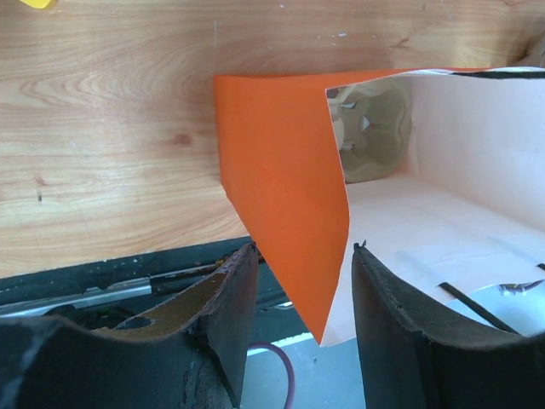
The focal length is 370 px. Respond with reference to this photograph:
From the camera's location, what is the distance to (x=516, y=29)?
1.443ft

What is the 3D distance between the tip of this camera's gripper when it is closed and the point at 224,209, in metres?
0.270

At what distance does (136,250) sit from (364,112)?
28.8cm

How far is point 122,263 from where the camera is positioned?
41.1 centimetres

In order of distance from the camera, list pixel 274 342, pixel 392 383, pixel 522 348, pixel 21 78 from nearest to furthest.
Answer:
pixel 522 348, pixel 392 383, pixel 21 78, pixel 274 342

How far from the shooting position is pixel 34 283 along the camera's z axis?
39.3 cm

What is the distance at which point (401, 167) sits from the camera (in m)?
0.404

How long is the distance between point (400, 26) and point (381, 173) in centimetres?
16.5

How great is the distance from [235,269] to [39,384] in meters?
0.078

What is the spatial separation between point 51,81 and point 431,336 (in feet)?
1.212

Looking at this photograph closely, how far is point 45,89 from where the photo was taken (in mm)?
332

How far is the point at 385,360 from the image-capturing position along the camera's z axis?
8.4 centimetres

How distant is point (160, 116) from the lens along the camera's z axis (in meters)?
0.363

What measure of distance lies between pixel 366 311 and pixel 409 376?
1.67 inches

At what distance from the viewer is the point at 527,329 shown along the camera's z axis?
0.642m

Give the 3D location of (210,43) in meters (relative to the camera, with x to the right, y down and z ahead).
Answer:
(-0.058, -0.152, 0.355)

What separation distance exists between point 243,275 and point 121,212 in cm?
30.6

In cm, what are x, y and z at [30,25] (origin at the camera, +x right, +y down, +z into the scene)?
(-19.5, -14.5, 31.6)

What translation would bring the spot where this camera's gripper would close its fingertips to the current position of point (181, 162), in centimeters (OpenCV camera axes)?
(-10.4, -6.1, 23.4)

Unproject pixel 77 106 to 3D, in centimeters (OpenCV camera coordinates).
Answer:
(-17.2, -8.7, 34.3)

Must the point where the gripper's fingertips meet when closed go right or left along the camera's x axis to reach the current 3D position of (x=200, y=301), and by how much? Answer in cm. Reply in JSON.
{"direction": "left", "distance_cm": 3.0}

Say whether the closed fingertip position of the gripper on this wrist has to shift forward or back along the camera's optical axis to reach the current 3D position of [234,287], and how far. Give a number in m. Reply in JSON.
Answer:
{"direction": "back", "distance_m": 0.050}

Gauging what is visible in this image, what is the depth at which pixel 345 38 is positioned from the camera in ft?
1.269

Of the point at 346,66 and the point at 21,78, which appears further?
the point at 346,66

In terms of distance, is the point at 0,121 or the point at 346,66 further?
the point at 346,66

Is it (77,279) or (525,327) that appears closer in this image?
(77,279)

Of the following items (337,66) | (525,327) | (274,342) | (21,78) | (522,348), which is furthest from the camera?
(525,327)
